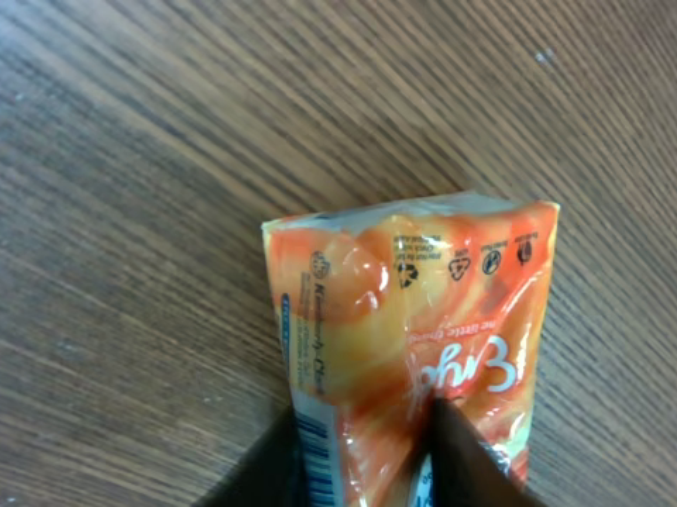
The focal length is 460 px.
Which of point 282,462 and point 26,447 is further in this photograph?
point 26,447

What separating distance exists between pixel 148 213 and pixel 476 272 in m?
0.06

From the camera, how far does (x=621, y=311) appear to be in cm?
12.5

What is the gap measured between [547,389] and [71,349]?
0.385ft

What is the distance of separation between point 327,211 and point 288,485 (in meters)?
0.05

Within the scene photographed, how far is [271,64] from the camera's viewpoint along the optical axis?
8.6 centimetres

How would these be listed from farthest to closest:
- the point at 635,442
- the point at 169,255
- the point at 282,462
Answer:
the point at 635,442, the point at 169,255, the point at 282,462

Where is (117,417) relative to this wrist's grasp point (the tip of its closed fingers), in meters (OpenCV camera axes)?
(-0.052, -0.001, 0.001)

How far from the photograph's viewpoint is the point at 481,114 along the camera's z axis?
99 mm

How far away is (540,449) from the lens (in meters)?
0.13

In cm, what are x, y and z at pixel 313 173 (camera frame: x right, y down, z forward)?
(-0.5, -1.6, 9.3)

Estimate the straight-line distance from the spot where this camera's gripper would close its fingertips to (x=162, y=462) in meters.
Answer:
0.05

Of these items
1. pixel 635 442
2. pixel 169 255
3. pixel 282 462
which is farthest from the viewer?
pixel 635 442

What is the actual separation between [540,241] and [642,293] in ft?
0.23

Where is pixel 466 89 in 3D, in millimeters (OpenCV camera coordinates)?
(28, -35, 96)

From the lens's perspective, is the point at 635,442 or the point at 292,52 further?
the point at 635,442

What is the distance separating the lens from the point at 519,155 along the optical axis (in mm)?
104

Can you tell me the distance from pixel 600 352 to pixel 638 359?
0.054ft

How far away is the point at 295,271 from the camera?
7.3cm

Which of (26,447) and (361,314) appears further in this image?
(26,447)

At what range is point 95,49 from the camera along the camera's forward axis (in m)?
0.08

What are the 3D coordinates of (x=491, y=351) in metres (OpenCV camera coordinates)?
(0.029, 0.018, 0.083)

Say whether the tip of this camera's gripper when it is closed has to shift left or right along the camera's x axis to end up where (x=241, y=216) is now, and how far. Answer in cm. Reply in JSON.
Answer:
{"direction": "left", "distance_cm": 2.6}

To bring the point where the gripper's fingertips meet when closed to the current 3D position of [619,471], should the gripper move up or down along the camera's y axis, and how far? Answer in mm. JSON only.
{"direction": "down", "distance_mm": 38}

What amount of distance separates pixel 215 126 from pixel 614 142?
95mm

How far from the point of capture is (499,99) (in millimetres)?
99

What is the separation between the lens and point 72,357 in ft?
0.30
